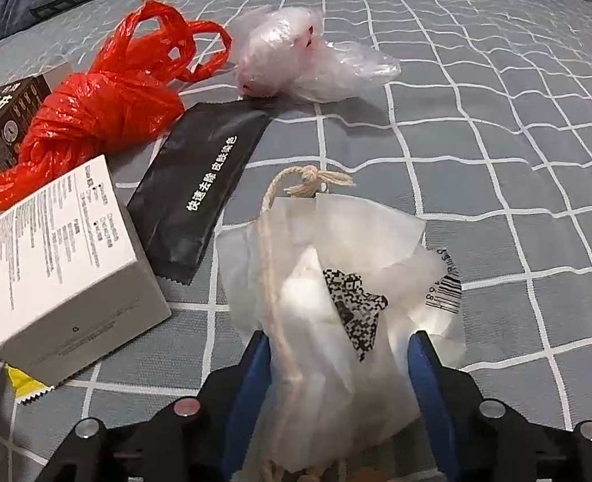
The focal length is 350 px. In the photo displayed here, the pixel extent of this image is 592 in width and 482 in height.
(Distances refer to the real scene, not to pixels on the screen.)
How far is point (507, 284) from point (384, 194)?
2.80 inches

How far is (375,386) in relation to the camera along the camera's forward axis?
96mm

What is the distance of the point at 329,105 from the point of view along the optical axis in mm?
199

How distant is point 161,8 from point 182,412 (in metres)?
0.217

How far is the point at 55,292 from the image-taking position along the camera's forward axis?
95mm

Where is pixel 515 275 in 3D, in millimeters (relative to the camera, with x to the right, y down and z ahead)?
(96, 15, 132)

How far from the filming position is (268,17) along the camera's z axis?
0.567 ft

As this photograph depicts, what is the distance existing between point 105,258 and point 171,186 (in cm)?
7.6

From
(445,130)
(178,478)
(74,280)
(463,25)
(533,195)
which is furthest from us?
(463,25)

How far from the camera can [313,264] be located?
10.5 cm

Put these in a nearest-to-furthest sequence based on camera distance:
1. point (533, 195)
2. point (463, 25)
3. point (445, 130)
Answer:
point (533, 195) < point (445, 130) < point (463, 25)

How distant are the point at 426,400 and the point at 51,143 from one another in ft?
0.693

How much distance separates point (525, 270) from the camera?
5.23 inches

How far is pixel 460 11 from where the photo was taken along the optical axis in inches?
12.76

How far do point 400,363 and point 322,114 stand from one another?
149 mm

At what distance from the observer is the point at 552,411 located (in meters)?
0.096

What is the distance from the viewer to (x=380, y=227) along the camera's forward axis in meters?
0.118

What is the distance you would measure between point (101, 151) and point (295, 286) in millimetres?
150

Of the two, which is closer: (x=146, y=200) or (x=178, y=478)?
(x=178, y=478)

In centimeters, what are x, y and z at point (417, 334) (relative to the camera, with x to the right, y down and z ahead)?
(3.7, 2.9, 10.0)

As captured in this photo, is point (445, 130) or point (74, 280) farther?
point (445, 130)

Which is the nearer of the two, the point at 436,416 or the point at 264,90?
the point at 436,416

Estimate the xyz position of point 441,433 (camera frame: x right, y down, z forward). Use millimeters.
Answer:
(33, 45, 67)
